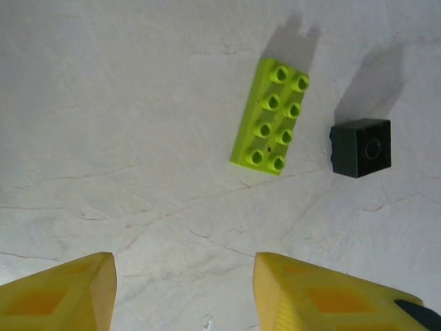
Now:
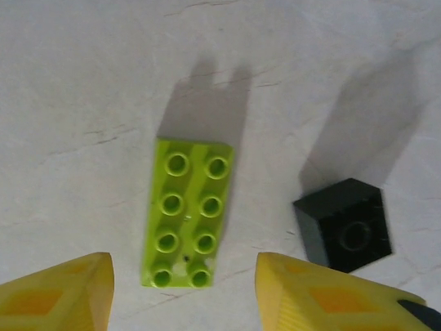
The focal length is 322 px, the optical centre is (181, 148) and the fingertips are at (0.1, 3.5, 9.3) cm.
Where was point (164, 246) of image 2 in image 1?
[261, 133]
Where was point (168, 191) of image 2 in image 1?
[271, 93]
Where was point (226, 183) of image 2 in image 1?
[301, 99]
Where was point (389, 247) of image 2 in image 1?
[390, 161]
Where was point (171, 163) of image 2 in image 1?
[277, 73]
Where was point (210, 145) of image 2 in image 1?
[295, 70]
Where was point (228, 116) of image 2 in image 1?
[302, 57]
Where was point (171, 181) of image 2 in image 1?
[272, 88]
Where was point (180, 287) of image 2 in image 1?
[261, 171]
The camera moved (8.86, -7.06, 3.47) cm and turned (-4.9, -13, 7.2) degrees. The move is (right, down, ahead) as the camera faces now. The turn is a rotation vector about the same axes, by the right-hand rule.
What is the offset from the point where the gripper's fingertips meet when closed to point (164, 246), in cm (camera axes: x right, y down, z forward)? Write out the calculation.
Match in image 1: (261, 133)
Lens distortion: small
Without the rotation = (261, 133) rotated by (4.9, 13, -7.2) degrees = (341, 87)
Shift in x = 341 - 164 = 177 px
Pixels from centre = 341 - 181 = 160 px
Depth = (focal length * move right - pixels from centre * move ahead) / shift = (322 * 8.86 - 160 * 3.47) / 177 = (2852.92 - 555.2) / 177 = 2297.72 / 177 = 13.0 cm
Right of the camera = (x - centre x) * depth / focal length = (164 - 181) * 13.0 / 322 = -0.7 cm
Down from the camera = (y - centre y) * depth / focal length = (246 - 148) * 13.0 / 322 = 4.0 cm
From the fingertips = (right, down, depth) - fingertips = (-0.7, 4.0, 13.0) - (0.1, 3.5, 9.3) = (-0.8, 0.5, 3.7) cm
Between the fingers? no
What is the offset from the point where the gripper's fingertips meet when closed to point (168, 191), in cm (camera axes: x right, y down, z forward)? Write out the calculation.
Match in image 1: (271, 93)
Lens distortion: small
Without the rotation = (271, 93) rotated by (4.9, 13, -7.2) degrees = (349, 40)
Shift in x = 349 - 168 = 181 px
Pixels from centre = 349 - 181 = 168 px
Depth = (focal length * move right - pixels from centre * move ahead) / shift = (322 * 8.86 - 168 * 3.47) / 181 = (2852.92 - 582.96) / 181 = 2269.96 / 181 = 12.5 cm
Right of the camera = (x - centre x) * depth / focal length = (168 - 181) * 12.5 / 322 = -0.5 cm
Down from the camera = (y - centre y) * depth / focal length = (191 - 148) * 12.5 / 322 = 1.7 cm
From the fingertips = (right, down, depth) - fingertips = (-0.5, 1.7, 12.5) - (0.1, 3.5, 9.3) = (-0.6, -1.8, 3.2) cm
Between the fingers? no
